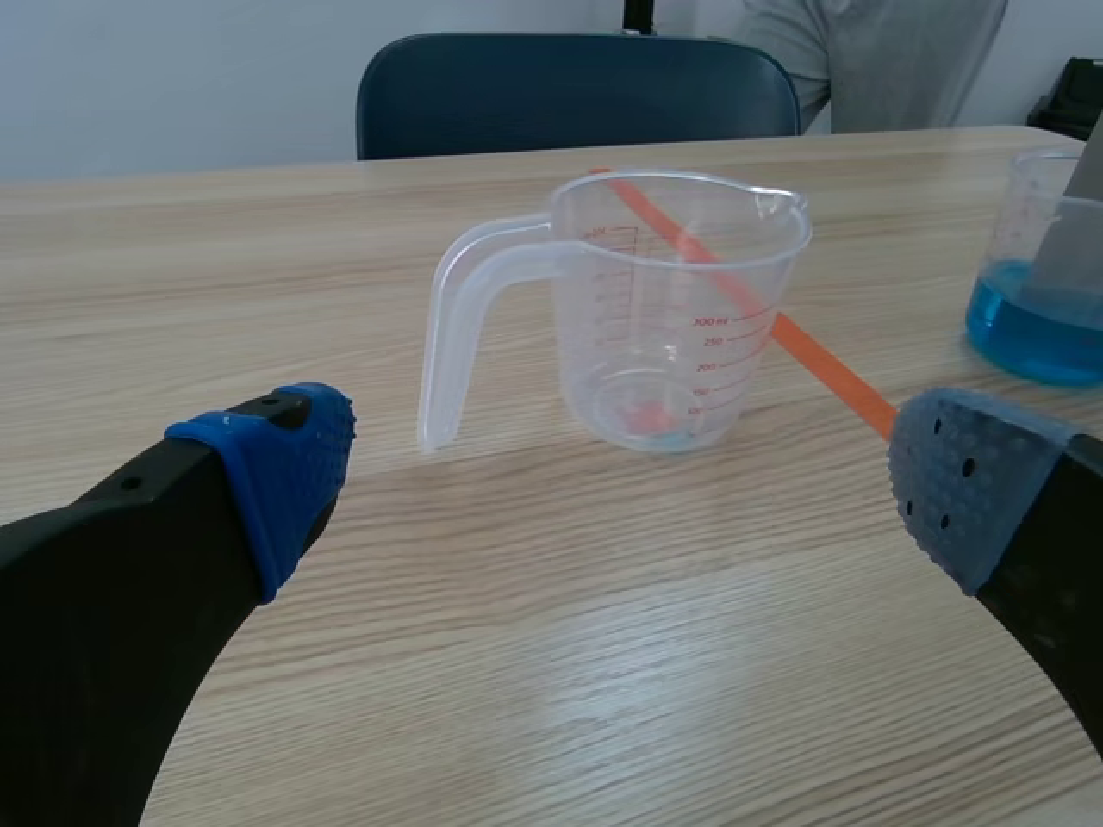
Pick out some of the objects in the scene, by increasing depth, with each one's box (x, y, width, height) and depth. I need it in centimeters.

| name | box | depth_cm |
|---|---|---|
| clear plastic measuring cup | [419, 171, 393, 280] | 21.8 |
| clear beaker | [967, 148, 136, 236] | 31.0 |
| orange tape strip | [610, 181, 286, 260] | 31.7 |
| dark blue chair | [357, 33, 443, 127] | 63.0 |

